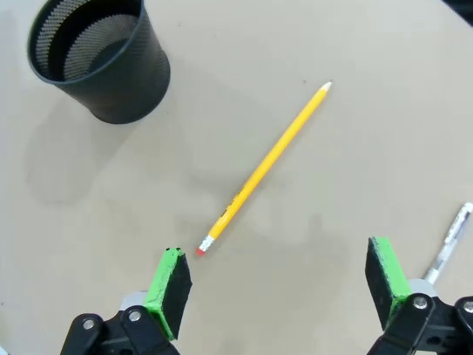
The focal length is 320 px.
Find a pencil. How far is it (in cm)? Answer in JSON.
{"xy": [265, 167], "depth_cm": 24.8}
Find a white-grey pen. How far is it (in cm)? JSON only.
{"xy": [448, 241], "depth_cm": 27.0}
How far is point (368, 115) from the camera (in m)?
0.27
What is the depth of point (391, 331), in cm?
7.7
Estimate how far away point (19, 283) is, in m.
0.21
